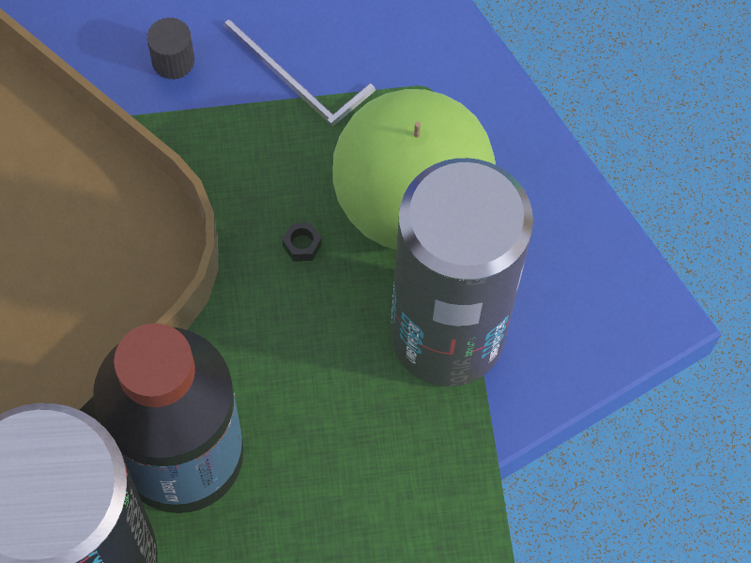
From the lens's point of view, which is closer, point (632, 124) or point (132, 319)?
point (132, 319)

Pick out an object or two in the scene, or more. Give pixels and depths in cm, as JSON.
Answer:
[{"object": "nut", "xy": [298, 232], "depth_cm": 79.6}, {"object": "cap", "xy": [171, 48], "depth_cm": 81.2}]

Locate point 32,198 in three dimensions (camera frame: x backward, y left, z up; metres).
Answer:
(-0.802, 0.164, 0.040)

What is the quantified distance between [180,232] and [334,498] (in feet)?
0.489

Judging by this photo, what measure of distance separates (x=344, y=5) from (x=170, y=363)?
27.6cm

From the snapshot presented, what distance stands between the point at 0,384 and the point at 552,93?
1.164 m

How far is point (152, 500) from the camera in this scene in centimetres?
73.4

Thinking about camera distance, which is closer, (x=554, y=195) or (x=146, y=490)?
(x=146, y=490)

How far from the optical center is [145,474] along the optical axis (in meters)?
0.695

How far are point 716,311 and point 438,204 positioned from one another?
113.4cm

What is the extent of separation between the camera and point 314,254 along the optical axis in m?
0.794

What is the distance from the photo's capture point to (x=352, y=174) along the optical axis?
29.58 inches

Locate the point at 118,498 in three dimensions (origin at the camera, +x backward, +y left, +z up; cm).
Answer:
(-62.5, 9.6, -8.1)

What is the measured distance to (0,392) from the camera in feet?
2.505

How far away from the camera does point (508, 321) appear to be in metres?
0.732

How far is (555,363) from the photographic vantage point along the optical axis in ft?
2.550

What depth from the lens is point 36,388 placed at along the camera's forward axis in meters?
0.765
